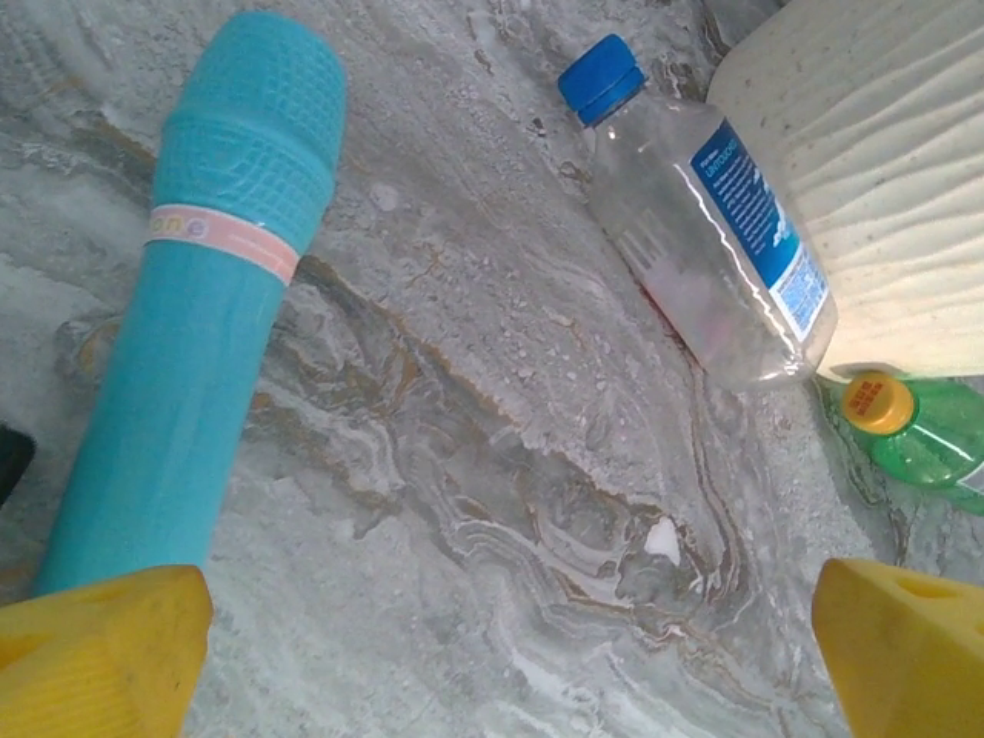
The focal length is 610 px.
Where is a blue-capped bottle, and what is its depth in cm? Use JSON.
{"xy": [684, 203], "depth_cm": 22.4}
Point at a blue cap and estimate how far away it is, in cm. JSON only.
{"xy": [603, 77], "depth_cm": 22.7}
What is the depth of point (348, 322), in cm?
19.9
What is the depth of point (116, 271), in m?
0.166
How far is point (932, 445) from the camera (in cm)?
30.7
